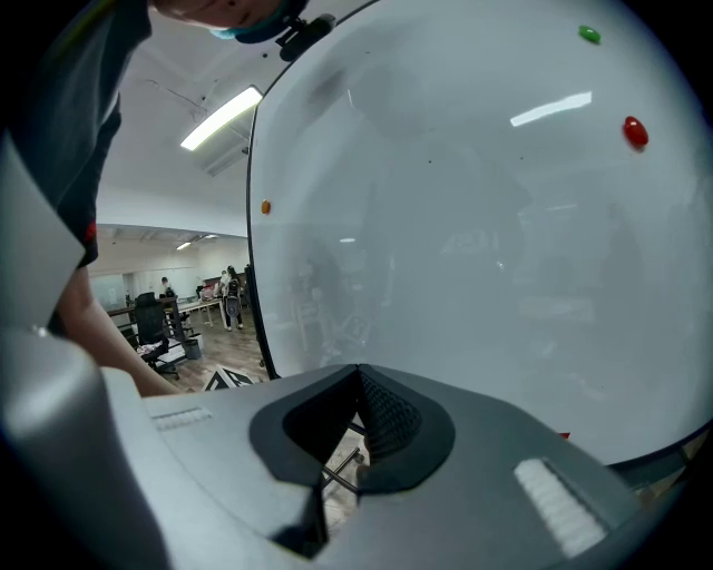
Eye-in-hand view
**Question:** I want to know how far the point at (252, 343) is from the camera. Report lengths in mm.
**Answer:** 2469 millimeters, roughly.

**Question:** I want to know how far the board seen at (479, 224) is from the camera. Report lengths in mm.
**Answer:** 121 millimeters, roughly.

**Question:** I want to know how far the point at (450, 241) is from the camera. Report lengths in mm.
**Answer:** 139 millimeters, roughly.

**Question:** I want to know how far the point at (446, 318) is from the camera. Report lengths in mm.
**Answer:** 151 millimeters, roughly.

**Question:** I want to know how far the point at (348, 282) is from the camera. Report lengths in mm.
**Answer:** 220 millimeters, roughly.

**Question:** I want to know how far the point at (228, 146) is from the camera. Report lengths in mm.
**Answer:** 2055 millimeters, roughly.

